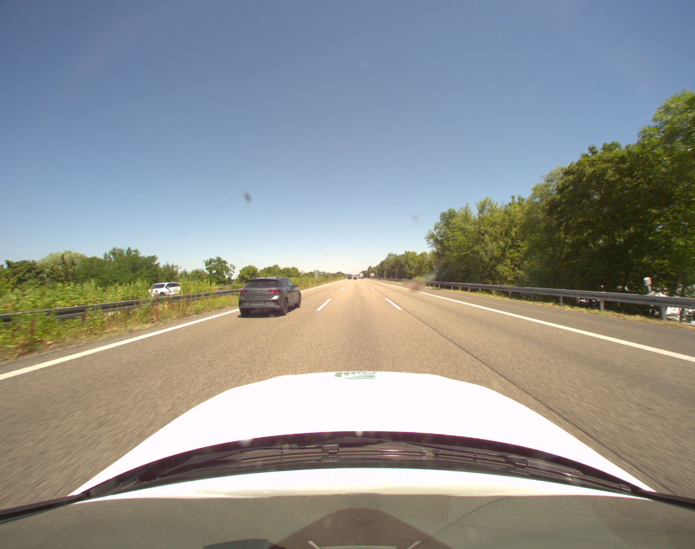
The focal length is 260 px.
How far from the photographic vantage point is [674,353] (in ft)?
15.9

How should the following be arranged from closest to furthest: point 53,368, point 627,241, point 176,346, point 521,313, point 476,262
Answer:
point 53,368 → point 176,346 → point 521,313 → point 627,241 → point 476,262

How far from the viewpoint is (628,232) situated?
43.2ft

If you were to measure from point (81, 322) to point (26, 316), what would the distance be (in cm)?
151

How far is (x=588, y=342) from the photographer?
5.72 m

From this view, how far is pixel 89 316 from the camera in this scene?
7.65 meters

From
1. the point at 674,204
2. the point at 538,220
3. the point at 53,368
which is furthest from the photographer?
the point at 538,220

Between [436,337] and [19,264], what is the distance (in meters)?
41.2

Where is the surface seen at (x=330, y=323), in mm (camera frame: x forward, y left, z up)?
(8495, 713, -1632)

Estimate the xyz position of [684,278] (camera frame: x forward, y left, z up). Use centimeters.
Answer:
(1124, -1435, -25)

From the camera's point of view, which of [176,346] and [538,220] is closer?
[176,346]

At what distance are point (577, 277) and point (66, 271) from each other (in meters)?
48.5

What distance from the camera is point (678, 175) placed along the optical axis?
32.5ft

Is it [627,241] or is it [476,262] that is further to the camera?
[476,262]

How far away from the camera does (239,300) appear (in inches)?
304

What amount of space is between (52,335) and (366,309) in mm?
9848

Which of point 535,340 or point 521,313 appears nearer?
point 535,340

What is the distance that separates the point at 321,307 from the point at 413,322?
5771 millimetres

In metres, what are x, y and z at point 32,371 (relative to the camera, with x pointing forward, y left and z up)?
(4.43, 5.44, -1.66)

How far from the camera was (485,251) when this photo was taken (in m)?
25.5

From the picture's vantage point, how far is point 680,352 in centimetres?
489

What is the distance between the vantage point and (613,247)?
42.2 ft

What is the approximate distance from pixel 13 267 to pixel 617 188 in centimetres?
4683
